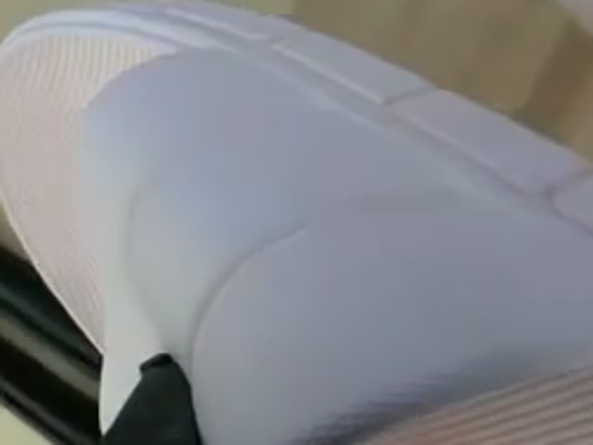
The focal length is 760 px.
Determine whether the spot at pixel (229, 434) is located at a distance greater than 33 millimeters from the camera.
yes
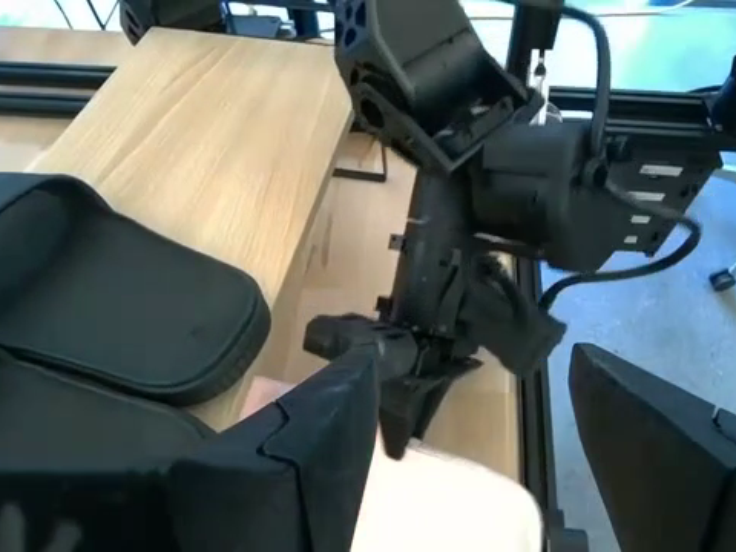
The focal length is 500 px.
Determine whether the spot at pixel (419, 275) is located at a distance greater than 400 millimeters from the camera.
no
